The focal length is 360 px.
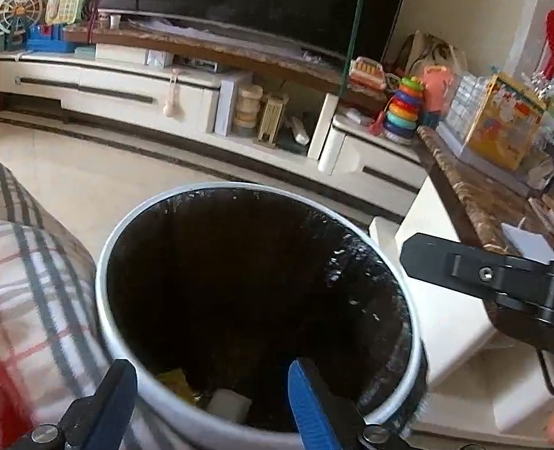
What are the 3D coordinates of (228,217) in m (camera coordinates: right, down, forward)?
(-0.038, -0.006, 0.282)

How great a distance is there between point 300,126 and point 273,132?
0.167 metres

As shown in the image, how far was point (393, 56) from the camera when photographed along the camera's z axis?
4.302ft

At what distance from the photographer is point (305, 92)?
140.2 cm

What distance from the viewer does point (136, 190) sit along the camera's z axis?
111.3 centimetres

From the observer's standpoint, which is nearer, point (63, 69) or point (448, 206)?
point (448, 206)

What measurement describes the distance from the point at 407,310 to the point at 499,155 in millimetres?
754

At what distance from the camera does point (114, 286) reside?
0.593 feet

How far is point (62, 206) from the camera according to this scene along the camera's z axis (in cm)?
96.5

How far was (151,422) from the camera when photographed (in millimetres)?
131

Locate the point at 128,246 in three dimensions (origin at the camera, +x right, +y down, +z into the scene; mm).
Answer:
(-91, 12, 210)

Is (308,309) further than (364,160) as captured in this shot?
No

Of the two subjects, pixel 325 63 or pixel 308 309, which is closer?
pixel 308 309

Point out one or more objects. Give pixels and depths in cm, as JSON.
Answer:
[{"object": "black plastic bag", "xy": [260, 299], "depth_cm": 31.6}, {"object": "plaid-covered couch", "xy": [22, 288], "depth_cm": 16.1}]

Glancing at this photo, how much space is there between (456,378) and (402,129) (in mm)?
803

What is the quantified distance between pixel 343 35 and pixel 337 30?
2.5 cm

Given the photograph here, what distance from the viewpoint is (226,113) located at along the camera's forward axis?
126.4cm

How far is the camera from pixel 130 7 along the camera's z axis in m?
1.226
